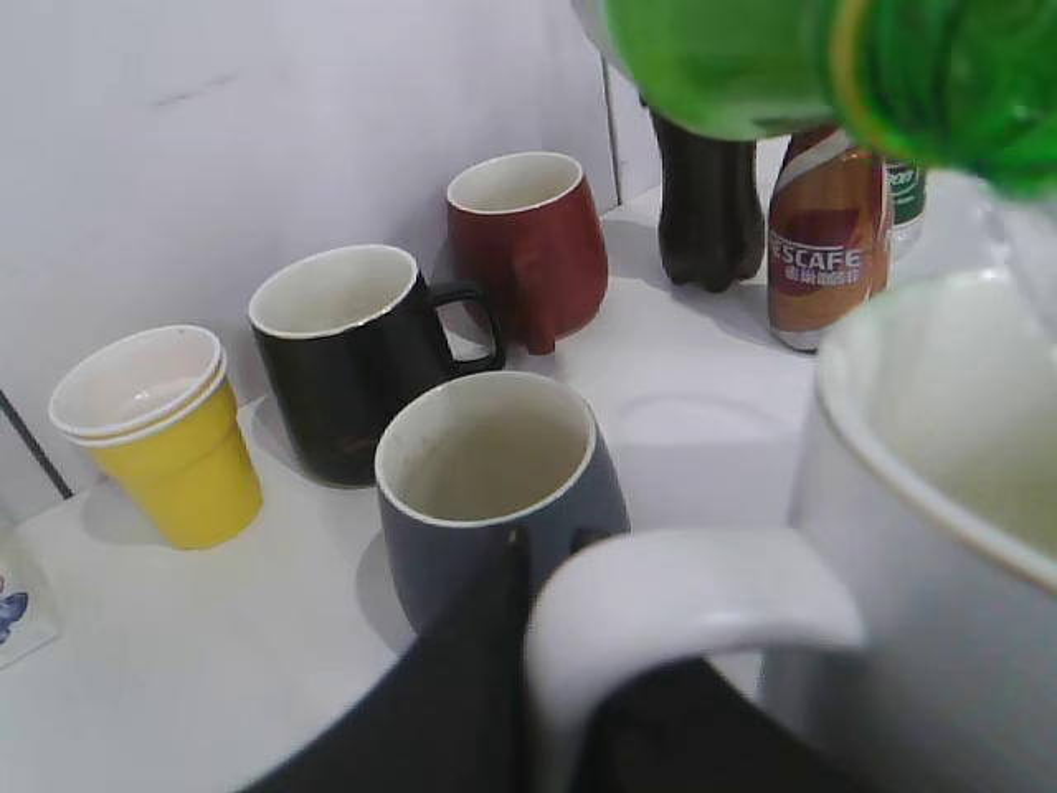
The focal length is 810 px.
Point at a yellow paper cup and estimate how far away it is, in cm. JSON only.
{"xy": [164, 445], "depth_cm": 33.8}
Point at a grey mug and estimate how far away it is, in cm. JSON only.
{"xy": [496, 478], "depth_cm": 32.4}
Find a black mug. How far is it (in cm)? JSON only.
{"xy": [347, 356], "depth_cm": 36.1}
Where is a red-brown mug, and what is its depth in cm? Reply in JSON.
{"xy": [530, 232], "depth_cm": 43.1}
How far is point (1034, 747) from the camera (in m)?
0.064
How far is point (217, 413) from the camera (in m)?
0.353
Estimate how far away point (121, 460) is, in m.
0.337
